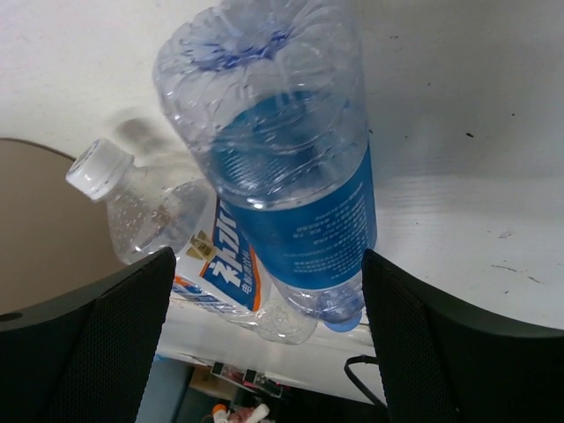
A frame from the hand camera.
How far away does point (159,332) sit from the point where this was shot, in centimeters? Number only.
13.0
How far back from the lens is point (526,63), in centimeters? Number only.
11.5
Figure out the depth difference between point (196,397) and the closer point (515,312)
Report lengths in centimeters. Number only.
322.6
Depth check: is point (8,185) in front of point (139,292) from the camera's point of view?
no
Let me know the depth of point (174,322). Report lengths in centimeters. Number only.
62.4
